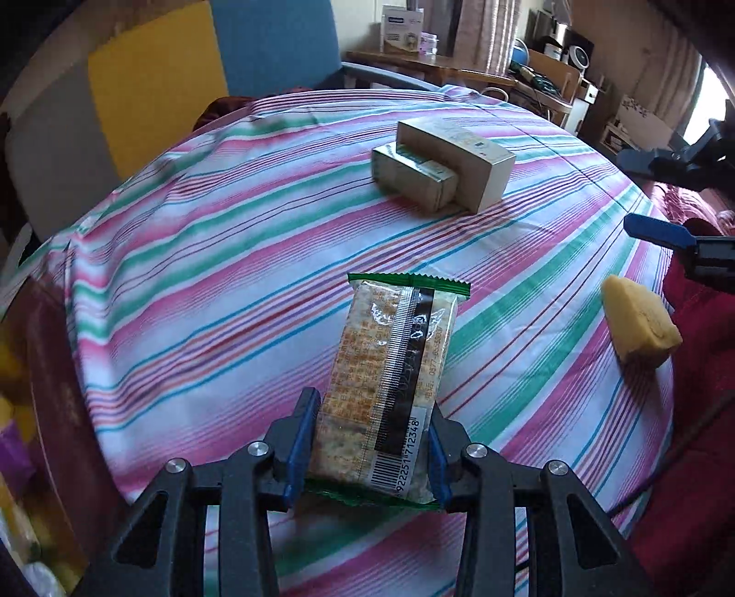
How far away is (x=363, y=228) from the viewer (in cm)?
19.3

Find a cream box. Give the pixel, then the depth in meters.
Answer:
(459,158), 0.186 meters

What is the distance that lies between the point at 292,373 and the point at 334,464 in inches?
2.22

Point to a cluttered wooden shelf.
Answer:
(413, 64)

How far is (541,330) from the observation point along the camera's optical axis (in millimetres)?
153

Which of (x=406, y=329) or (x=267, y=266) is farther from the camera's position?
(x=267, y=266)

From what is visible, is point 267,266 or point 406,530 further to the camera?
point 267,266

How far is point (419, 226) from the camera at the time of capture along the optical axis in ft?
0.647

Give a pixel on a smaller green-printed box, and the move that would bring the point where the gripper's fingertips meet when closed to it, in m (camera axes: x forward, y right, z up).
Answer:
(413, 177), offset (0.066, 0.038, 0.147)

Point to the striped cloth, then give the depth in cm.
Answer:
(206, 256), 17.4 cm

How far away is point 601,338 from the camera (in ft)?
0.490

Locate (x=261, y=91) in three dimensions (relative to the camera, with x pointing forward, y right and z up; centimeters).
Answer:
(57.2, -30.2, 66.7)

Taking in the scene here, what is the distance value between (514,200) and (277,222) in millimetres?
217

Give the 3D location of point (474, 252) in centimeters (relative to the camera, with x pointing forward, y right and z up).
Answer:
(18.7, 7.8, 4.9)

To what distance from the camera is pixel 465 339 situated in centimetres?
14.9

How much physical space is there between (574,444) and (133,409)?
246 mm

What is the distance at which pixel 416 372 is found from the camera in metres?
0.101

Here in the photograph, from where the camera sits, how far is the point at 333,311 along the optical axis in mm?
155

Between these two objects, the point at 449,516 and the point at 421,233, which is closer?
the point at 449,516

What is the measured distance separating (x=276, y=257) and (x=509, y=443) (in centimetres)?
17.5

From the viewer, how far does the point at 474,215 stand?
0.690ft
